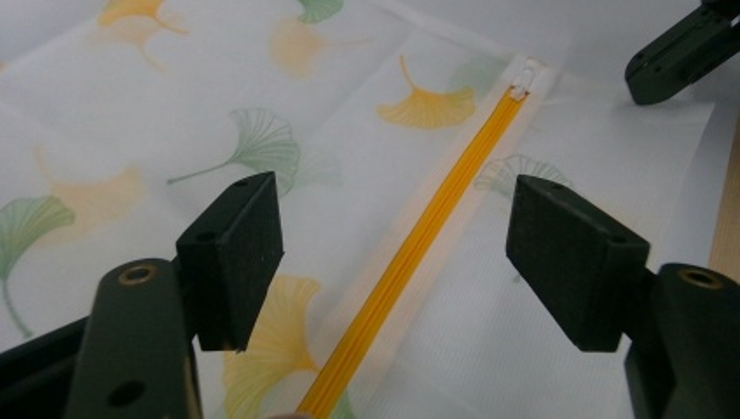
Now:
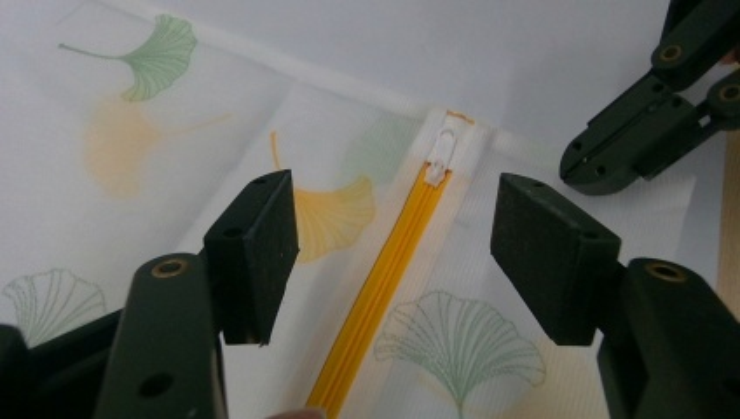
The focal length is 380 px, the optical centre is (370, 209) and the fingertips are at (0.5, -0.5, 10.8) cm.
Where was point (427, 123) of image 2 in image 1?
[512, 63]
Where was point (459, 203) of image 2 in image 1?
[534, 114]
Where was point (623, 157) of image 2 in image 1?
[676, 60]
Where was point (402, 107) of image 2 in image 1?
[494, 52]
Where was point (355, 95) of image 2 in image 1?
[460, 40]
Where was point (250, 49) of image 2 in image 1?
[384, 3]
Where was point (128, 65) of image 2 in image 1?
[299, 2]
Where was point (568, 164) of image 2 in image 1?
[631, 69]
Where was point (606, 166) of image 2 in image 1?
[662, 66]
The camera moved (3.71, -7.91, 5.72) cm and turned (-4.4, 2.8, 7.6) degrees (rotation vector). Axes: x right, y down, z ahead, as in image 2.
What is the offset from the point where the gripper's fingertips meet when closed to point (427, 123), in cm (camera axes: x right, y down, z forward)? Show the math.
Same point in image 1: (512, 63)
Lens distortion: small
Corrected for the turn = (512, 63) rotated by (4.4, -2.8, -7.6) degrees = (473, 14)
Parallax in y = 14 - 123 = -109 px
Pixels from centre = 14 - 209 = -195 px
Depth = (focal length × move down - pixels from centre × move ahead) / parallax = (380 × (-7.91) - (-195) × 5.72) / (-109) = (-3005.8 - (-1115.4)) / (-109) = -1890.4 / (-109) = 17.3 cm
Right of the camera = (x - centre x) × depth / focal length = (427 - 370) × 17.3 / 380 = 2.6 cm
Down from the camera = (y - centre y) × depth / focal length = (123 - 209) × 17.3 / 380 = -3.9 cm
From the fingertips = (right, down, depth) - fingertips = (2.6, -3.9, 17.3) - (0.5, -0.5, 10.8) = (2.1, -3.4, 6.5) cm
Between the fingers? no
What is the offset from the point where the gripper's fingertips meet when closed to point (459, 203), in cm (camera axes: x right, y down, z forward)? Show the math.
Same point in image 1: (534, 114)
Lens distortion: small
Corrected for the turn = (534, 114) rotated by (4.4, -2.8, -7.6) degrees = (500, 65)
Parallax in y = 65 - 203 = -138 px
Pixels from centre = 65 - 209 = -144 px
Depth = (focal length × move down - pixels from centre × move ahead) / parallax = (380 × (-7.91) - (-144) × 5.72) / (-138) = (-3005.8 - (-823.68)) / (-138) = -2182.12 / (-138) = 15.8 cm
Right of the camera = (x - centre x) × depth / focal length = (459 - 370) × 15.8 / 380 = 3.7 cm
Down from the camera = (y - centre y) × depth / focal length = (203 - 209) × 15.8 / 380 = -0.2 cm
From the fingertips = (right, down, depth) - fingertips = (3.7, -0.2, 15.8) - (0.5, -0.5, 10.8) = (3.2, 0.3, 5.0) cm
Between the fingers? no
